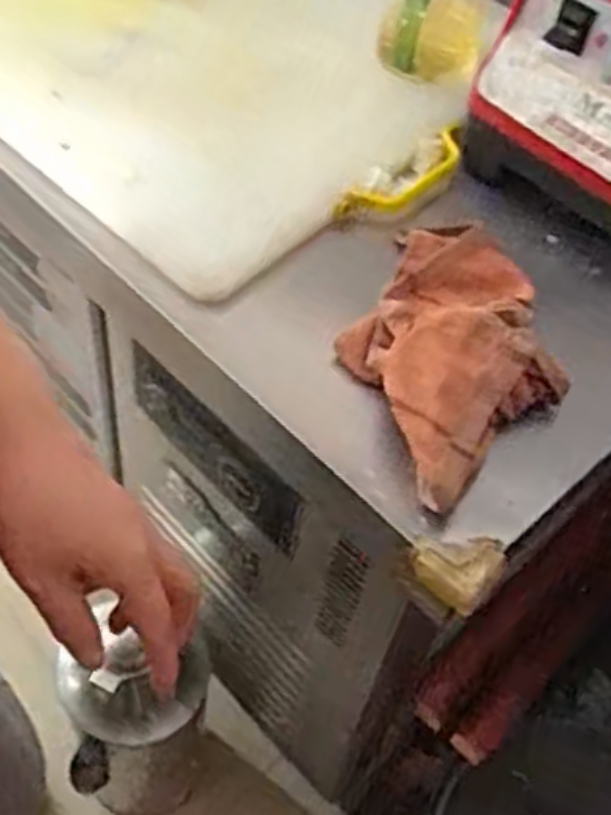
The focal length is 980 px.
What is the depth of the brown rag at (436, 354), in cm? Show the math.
Opposite edges: (473, 225), (438, 518)
Actual size ≈ 18.3 cm
Size in pixels = √((473 − 438)² + (518 − 225)²) = 295 px
Depth = focal length × actual size / size in pixels = 980 × 18.3 / 295 = 60.8 cm
